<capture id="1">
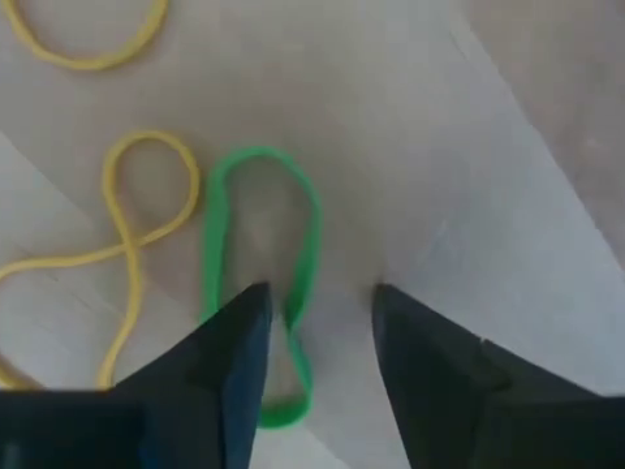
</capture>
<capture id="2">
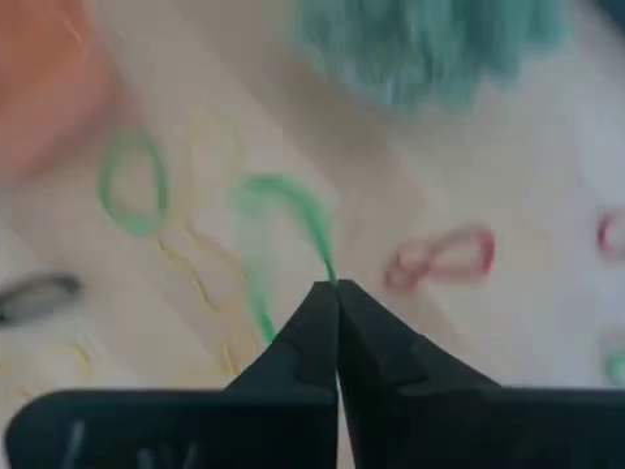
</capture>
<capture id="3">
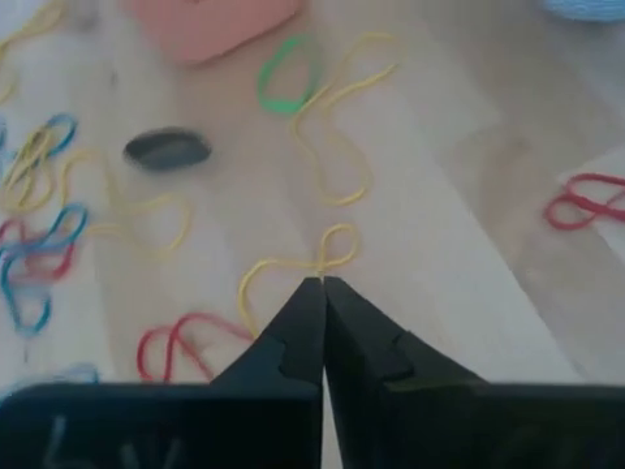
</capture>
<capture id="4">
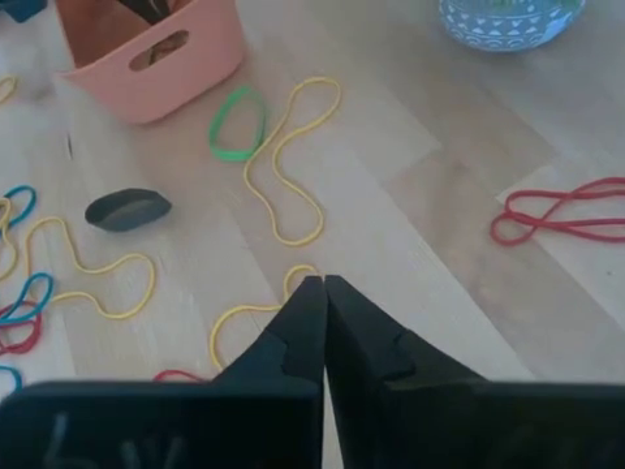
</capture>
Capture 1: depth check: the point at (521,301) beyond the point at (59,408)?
yes

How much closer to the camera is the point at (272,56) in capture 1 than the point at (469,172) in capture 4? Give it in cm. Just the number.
18.3

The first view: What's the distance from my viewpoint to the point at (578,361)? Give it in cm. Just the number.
11.7

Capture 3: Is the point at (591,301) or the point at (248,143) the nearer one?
point at (591,301)

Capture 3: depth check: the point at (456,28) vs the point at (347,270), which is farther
point at (456,28)

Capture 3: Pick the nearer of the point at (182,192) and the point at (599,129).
point at (599,129)

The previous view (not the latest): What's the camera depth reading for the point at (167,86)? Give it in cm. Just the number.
33.5

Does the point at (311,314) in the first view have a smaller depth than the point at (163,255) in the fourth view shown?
yes

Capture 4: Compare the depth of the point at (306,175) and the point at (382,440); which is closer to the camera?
point at (382,440)

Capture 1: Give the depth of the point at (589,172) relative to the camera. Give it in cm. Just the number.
9.9

